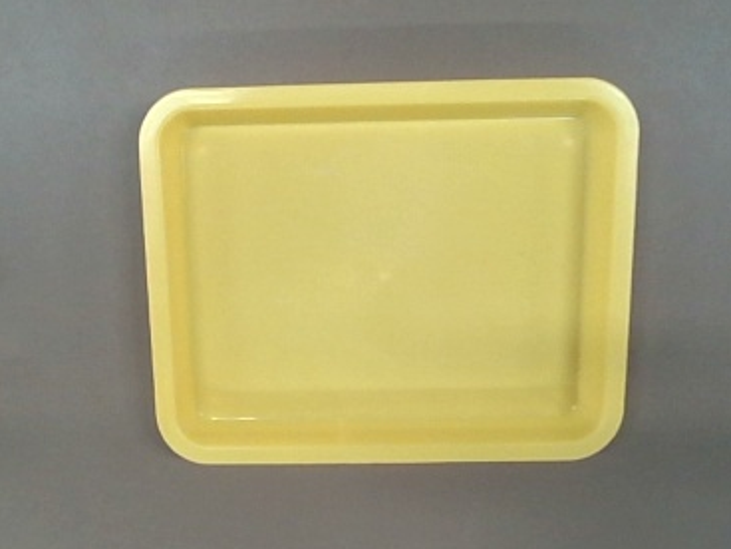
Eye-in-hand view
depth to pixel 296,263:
21.9 inches.
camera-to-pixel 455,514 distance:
23.3 inches.
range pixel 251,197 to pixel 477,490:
11.0 inches.
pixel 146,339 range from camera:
22.1 inches.
